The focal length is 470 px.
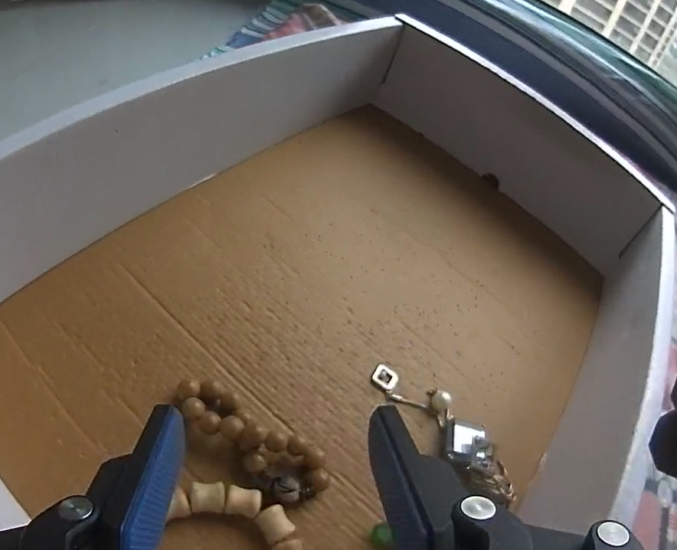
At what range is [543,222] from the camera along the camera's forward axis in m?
0.424

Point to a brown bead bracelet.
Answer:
(253, 440)

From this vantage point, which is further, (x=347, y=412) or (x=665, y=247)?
(x=665, y=247)

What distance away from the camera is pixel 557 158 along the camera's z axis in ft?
1.265

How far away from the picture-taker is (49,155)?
0.635 ft

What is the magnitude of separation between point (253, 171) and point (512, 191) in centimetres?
24.5

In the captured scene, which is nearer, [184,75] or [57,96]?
[184,75]

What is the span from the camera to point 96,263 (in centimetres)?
25.8

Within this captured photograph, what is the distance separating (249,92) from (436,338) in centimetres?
20.4

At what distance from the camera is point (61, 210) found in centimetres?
22.4

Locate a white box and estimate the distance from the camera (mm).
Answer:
(138, 126), 236 mm

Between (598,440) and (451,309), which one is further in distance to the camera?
(451,309)

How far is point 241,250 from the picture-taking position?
0.296 metres

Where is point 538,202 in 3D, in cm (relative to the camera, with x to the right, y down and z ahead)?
(19.1, -6.9, 41.9)

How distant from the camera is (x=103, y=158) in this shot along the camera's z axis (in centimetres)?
22.8

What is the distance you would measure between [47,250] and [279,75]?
19.5 cm

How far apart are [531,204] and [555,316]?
0.124 meters

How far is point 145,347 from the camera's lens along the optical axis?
0.237m

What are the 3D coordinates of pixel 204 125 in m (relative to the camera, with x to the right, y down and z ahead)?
(-0.083, -0.097, 0.284)
